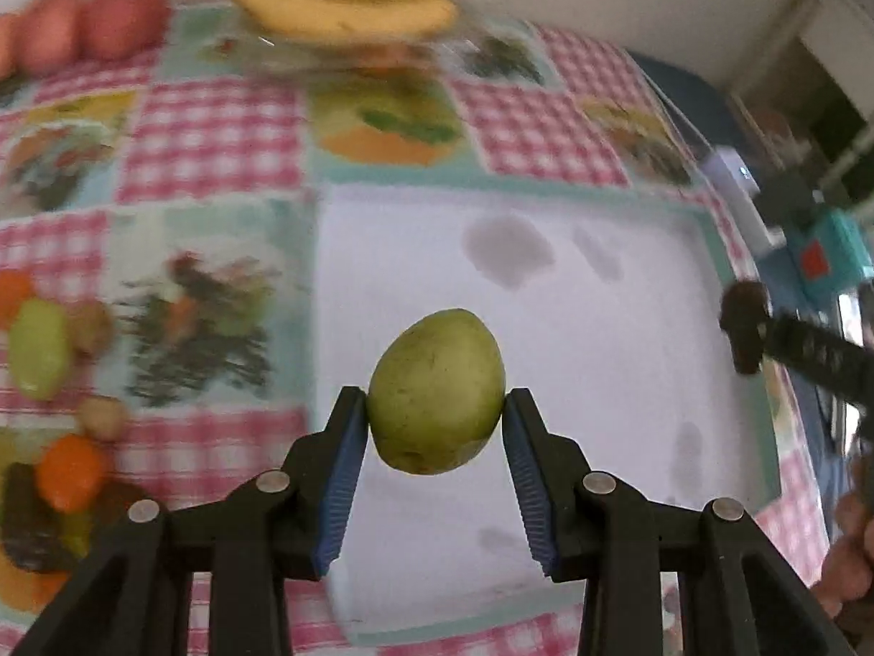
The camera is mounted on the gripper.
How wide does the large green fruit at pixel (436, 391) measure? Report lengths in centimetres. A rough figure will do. About 4 cm.
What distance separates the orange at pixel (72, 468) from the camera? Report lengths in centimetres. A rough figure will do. About 13 cm.
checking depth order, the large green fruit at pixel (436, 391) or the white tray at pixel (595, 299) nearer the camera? The large green fruit.
